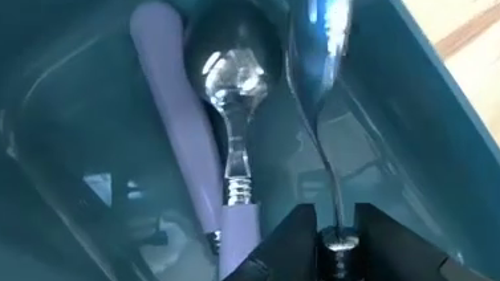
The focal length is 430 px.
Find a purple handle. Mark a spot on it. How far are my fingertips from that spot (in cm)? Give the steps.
Where the fingertips would meet: pixel (338, 224), depth ≈ 11.0 cm
Purple handle: pixel (155, 19), depth ≈ 15.1 cm
Forward = object depth - fingertip depth = 15.1 - 11.0 = 4.1 cm
Right of the fingertips ≈ -6.0 cm
Down from the fingertips ≈ -6.5 cm
Total distance = √(forward² + right² + down²) = √(4.1² + (-6.0)² + (-6.5)²) = 9.7 cm
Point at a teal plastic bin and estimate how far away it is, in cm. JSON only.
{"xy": [17, 126], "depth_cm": 14.3}
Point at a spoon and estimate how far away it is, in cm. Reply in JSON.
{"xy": [235, 55], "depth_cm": 14.7}
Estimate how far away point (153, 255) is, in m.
0.158
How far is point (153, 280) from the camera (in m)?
0.157
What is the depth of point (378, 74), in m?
0.154
